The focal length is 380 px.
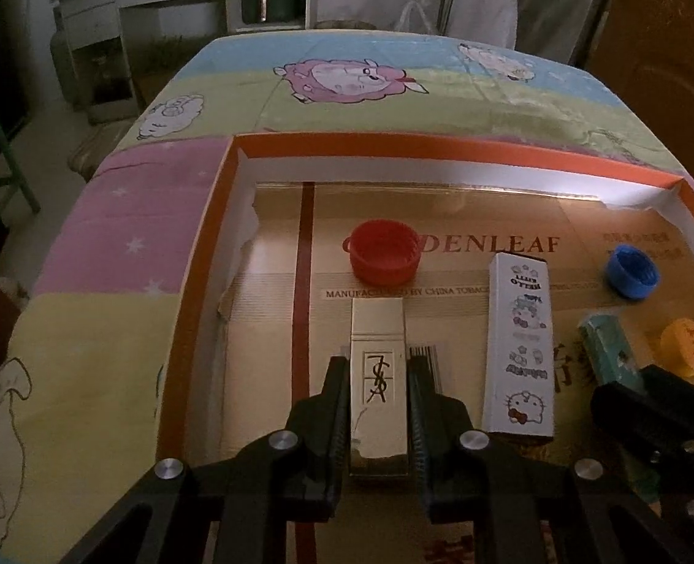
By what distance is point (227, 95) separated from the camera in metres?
0.272

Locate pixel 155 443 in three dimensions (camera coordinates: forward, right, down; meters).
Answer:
(0.086, -0.053, 0.044)

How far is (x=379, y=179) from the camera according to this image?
0.633 feet

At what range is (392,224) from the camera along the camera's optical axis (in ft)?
0.528

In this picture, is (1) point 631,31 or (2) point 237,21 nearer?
(1) point 631,31

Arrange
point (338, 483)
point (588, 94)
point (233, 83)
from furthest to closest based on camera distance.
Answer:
point (588, 94) > point (233, 83) > point (338, 483)

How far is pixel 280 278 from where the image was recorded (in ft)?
0.514

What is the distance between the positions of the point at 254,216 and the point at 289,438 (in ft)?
0.406

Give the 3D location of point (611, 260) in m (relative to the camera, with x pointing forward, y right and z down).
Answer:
(0.154, 0.131, -0.010)

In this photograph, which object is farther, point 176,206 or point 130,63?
point 130,63

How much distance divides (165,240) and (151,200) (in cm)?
3.6

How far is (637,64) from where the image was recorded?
0.562 meters

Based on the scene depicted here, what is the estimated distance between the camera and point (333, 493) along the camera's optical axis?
0.072 meters

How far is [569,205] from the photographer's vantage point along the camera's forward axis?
0.641 feet

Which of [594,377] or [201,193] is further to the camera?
[201,193]

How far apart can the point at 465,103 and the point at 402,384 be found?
0.253m

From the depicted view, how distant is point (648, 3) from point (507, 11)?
1.869ft

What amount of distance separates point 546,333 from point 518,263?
0.106 ft

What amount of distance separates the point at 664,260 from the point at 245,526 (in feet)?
0.813

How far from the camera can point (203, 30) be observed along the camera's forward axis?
1.359 meters

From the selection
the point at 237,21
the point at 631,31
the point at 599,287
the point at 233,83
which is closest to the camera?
the point at 599,287

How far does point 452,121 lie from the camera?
251mm

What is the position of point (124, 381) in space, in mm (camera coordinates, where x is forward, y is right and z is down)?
(127, -89, 39)
